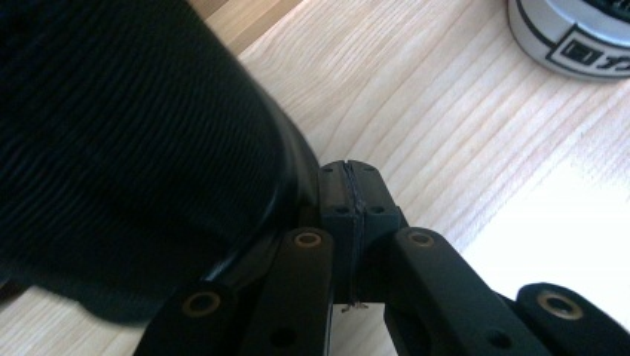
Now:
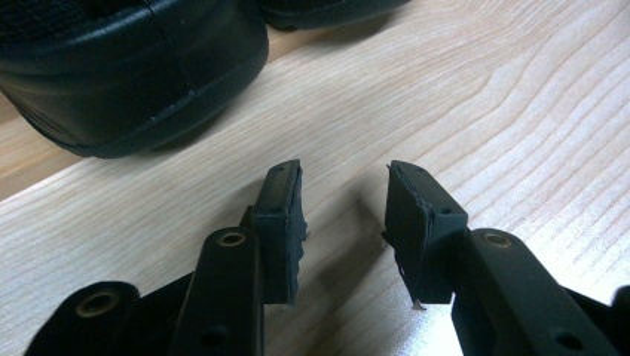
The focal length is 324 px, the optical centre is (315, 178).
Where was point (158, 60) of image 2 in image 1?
moved
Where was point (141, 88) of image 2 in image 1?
moved
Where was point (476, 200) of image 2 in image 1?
hidden
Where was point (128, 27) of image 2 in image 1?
moved
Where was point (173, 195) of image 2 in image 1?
[25, 321]
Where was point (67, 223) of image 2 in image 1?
out of view
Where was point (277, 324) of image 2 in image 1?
out of view
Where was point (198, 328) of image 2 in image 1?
on the gripper
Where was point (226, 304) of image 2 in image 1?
on the gripper
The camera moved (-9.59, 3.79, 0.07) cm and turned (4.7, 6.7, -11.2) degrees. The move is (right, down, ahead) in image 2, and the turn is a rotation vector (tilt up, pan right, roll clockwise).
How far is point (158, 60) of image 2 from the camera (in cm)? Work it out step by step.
Same point in image 1: it moved, so can't triangulate
Depth by eye: about 7.9 cm
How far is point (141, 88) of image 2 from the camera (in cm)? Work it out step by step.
Same point in image 1: it moved, so can't triangulate
Depth by eye: about 8.1 cm
